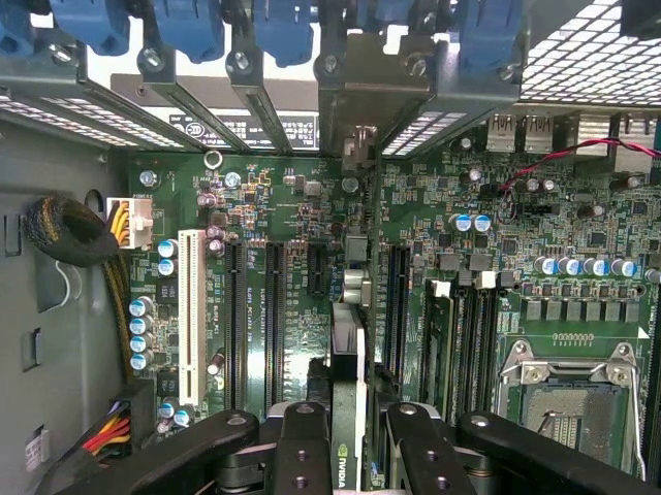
The motherboard near (577, 222) is at a depth of twenty-one centimetres.
The photo places the gpu near (349, 411) at a depth of thirteen centimetres.
The camera sees pixel (253, 367) at a depth of twenty-one centimetres.
Pixel (414, 347) lies at roughly twenty-one centimetres from the camera.
Weighing pixel (621, 24) against pixel (104, 136) for camera distance, the nearer is pixel (621, 24).
